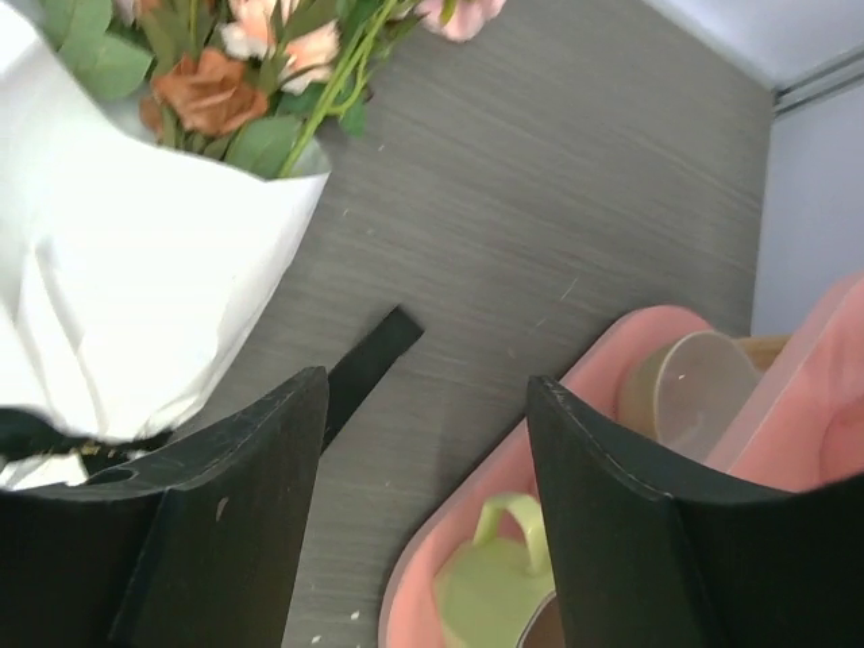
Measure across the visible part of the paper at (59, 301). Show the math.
Real span ≈ 13.4 cm
Edge pixels: (7, 407), (140, 141)
Span in pixels = √((140 - 7)² + (407 - 141)²) = 297 px
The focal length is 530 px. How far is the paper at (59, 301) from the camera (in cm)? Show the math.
Distance from the camera = focal length × real span / span in pixels = 530 × 13.4 / 297 = 23.9 cm
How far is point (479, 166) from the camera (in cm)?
41.6
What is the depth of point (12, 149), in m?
0.23
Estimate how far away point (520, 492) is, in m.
0.37
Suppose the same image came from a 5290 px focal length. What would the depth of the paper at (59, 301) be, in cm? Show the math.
Distance from the camera = focal length × real span / span in pixels = 5290 × 13.4 / 297 = 238.7 cm
